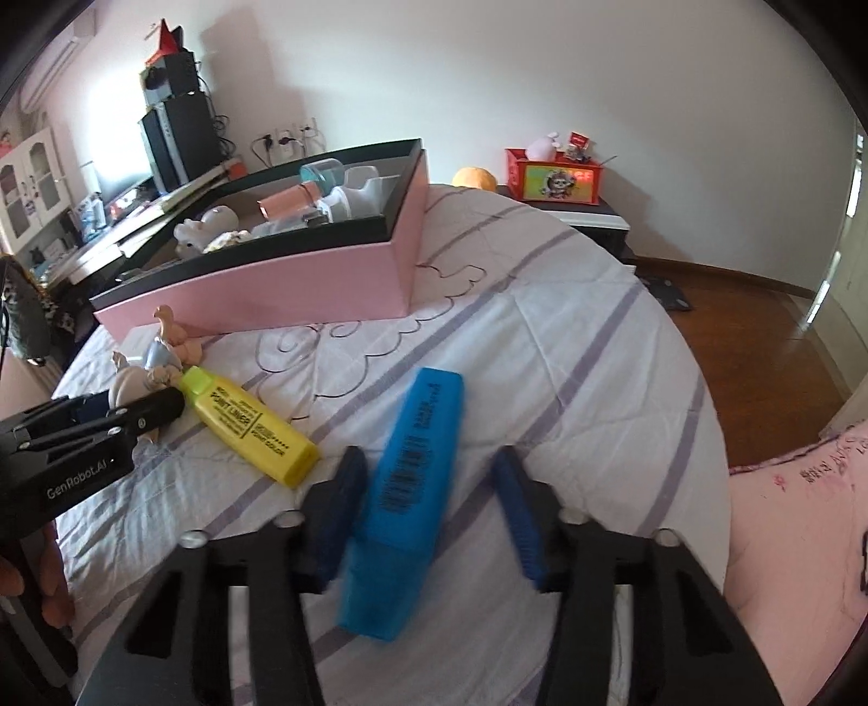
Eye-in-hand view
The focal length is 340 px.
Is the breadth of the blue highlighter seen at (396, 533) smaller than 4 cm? yep
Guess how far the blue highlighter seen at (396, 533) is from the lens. around 9.3 cm
